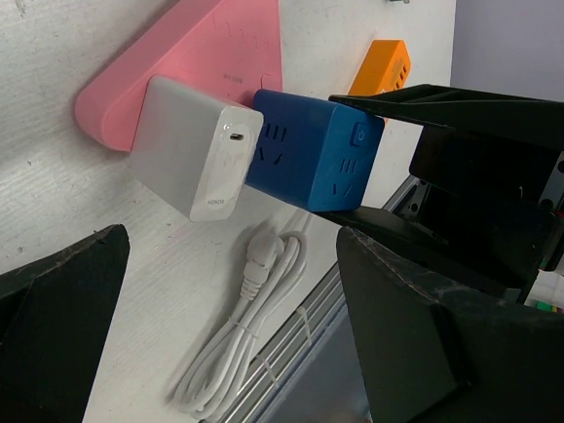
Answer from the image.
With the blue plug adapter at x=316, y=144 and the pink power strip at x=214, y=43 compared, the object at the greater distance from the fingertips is the pink power strip.
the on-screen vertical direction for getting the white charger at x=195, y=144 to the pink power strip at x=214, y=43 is up
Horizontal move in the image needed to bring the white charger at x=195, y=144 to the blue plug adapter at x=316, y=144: right.
